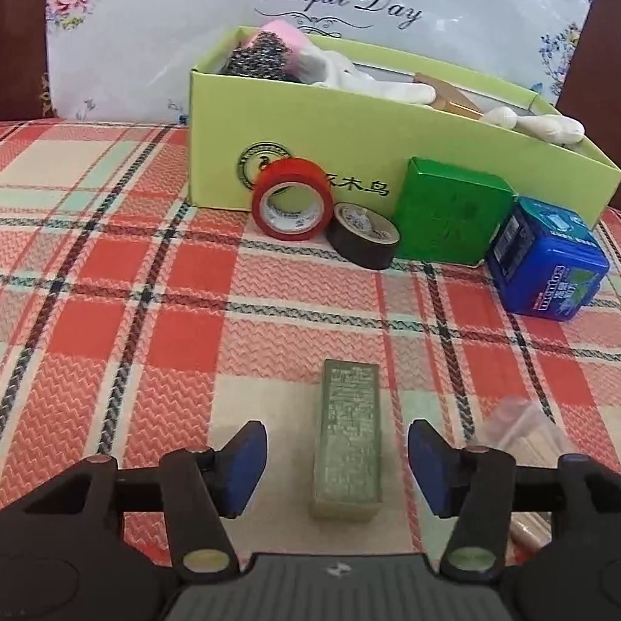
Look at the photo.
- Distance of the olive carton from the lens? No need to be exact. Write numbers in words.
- one hundred fifty millimetres
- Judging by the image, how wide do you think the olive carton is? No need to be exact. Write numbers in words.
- twenty-two millimetres
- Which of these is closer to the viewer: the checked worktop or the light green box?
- the checked worktop
